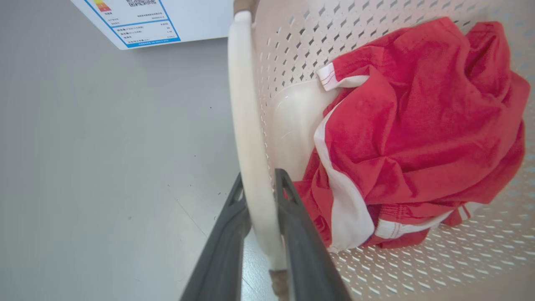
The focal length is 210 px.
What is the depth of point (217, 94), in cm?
25.4
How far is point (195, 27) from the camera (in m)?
0.24
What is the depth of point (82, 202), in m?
0.23
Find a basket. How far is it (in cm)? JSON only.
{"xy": [303, 31], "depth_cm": 17.9}
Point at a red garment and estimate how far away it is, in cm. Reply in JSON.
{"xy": [419, 138], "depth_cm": 18.5}
